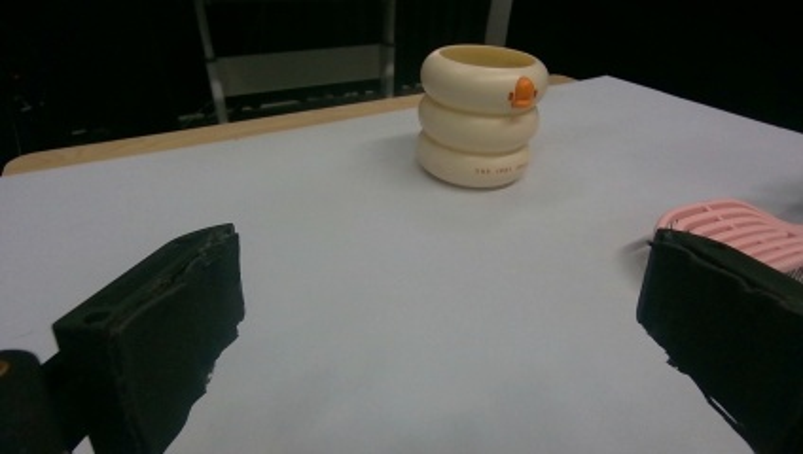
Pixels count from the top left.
How wide is the cup, so I know how far to open the claw, in millimeters? Return JSON.
=> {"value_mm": 95}
i need the depth for the brush
Measure in millimeters. Return JSON.
=> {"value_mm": 264}
what's the real distance the brush at (730, 227) to the cup at (483, 114)
Measure in millimeters. Return JSON.
=> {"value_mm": 180}
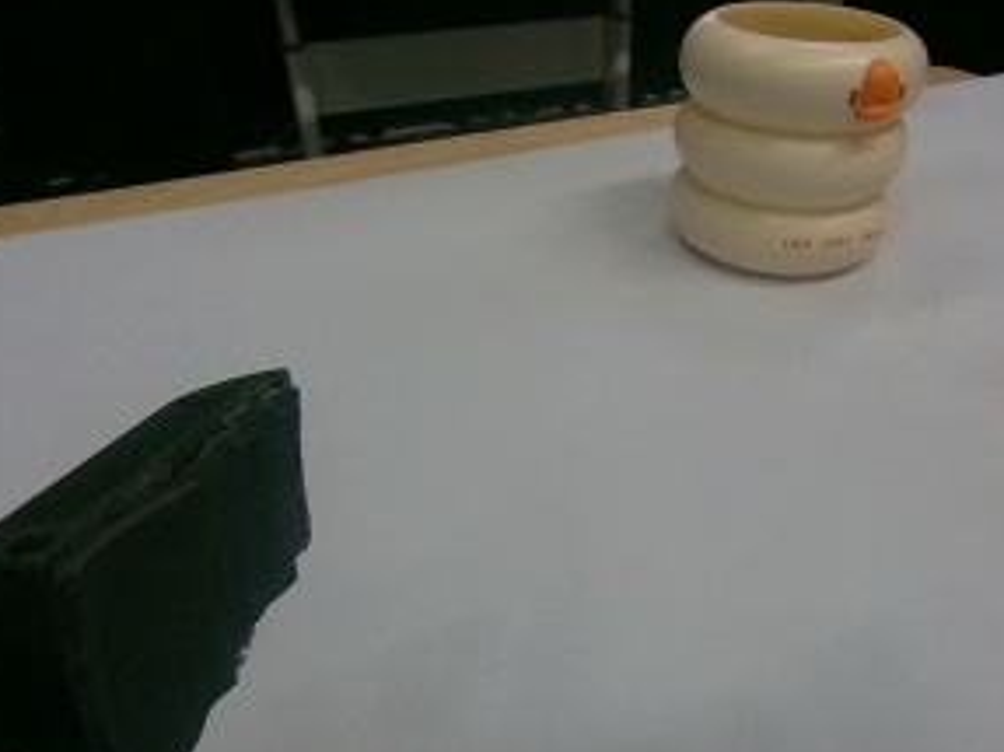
i need the depth for the cup
Measure in millimeters. Return JSON.
=> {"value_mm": 301}
